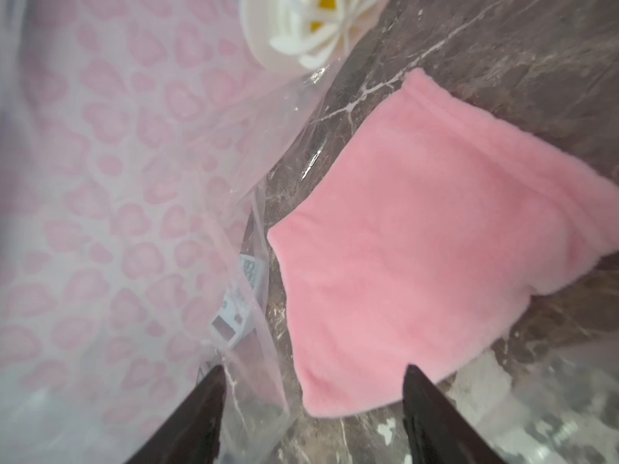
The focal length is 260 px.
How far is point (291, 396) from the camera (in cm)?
32.7
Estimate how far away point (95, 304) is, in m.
0.478
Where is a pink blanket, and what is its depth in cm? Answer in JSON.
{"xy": [452, 219], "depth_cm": 18.4}
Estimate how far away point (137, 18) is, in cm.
44.2
